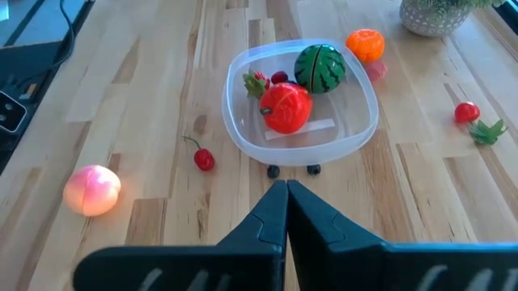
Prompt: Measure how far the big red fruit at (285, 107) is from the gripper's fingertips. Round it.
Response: about 20 centimetres

